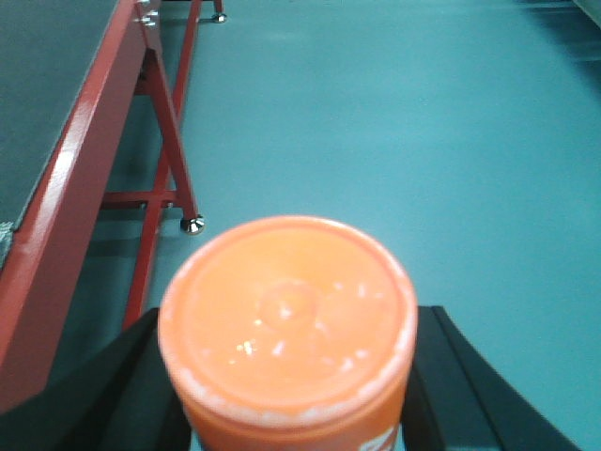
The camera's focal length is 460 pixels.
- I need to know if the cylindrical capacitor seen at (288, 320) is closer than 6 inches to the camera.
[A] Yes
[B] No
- [A]
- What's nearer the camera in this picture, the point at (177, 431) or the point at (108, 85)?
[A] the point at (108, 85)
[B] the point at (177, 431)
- [B]
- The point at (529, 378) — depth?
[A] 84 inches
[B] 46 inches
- [B]
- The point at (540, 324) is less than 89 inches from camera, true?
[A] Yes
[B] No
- [A]
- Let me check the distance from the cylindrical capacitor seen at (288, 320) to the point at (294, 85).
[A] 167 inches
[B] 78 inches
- [B]
